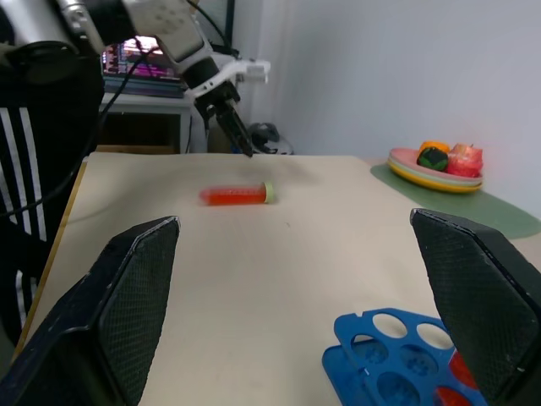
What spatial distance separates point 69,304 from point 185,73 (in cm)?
43.9

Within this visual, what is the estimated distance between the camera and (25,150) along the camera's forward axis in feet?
2.060

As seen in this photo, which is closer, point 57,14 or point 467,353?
point 467,353

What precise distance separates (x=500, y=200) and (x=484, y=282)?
0.772m

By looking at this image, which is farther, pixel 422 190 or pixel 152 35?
pixel 422 190

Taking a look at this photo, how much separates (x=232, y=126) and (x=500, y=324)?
1.495 feet

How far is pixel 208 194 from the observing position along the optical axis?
0.504 metres

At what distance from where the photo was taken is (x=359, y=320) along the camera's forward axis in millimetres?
273

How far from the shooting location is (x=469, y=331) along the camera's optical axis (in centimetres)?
7.4

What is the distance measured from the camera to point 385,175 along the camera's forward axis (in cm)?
75.3

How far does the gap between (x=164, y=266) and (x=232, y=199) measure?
0.432 meters

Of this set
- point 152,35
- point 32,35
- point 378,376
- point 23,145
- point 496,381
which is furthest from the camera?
point 23,145

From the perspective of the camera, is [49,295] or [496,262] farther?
[49,295]

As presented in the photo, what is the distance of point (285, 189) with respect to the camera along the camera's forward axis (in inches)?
23.39

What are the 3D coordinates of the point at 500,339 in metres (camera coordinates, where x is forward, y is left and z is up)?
(0.064, -0.045, -0.027)

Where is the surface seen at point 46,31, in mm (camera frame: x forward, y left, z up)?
(307, 206, 154)

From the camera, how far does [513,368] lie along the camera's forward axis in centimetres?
6.1

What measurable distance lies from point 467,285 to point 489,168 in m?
0.799

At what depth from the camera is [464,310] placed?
0.247 ft

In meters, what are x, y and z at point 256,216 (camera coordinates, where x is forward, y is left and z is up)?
(0.493, 0.017, -0.026)

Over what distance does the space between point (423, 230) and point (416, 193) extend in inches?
25.32

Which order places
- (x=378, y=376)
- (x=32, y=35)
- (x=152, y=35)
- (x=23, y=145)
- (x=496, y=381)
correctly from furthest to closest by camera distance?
(x=23, y=145), (x=152, y=35), (x=32, y=35), (x=378, y=376), (x=496, y=381)

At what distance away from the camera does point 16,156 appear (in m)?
0.622
